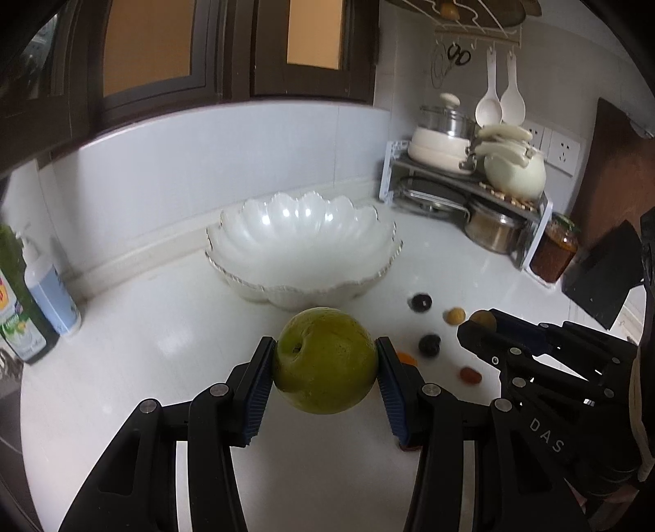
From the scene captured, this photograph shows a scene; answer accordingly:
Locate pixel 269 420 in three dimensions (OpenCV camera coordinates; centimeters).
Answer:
(-5.3, 13.6, 20.9)

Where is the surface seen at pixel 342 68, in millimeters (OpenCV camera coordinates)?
(46, -530, 476)

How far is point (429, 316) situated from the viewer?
325 millimetres

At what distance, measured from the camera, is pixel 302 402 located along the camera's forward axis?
0.091 meters

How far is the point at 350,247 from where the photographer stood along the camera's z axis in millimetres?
425

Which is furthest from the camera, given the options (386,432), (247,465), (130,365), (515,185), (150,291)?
(515,185)

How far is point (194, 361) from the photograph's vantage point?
0.249m

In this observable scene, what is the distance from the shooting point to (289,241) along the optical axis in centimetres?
44.1

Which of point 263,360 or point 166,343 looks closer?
point 263,360

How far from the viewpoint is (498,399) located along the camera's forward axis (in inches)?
2.46

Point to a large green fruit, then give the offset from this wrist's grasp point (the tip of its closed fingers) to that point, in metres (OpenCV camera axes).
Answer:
[325, 360], offset (0.001, -0.004, -0.041)

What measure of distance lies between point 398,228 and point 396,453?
0.443 metres

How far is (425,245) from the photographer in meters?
0.476

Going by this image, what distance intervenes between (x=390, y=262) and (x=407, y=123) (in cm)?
53.5

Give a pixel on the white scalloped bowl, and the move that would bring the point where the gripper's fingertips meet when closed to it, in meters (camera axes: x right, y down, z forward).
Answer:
[302,245], offset (-0.037, -0.090, 0.303)

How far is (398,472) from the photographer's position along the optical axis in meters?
0.169

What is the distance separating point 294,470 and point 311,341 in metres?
0.165

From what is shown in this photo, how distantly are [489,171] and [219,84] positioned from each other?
2.000 ft

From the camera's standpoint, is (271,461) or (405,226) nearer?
(271,461)
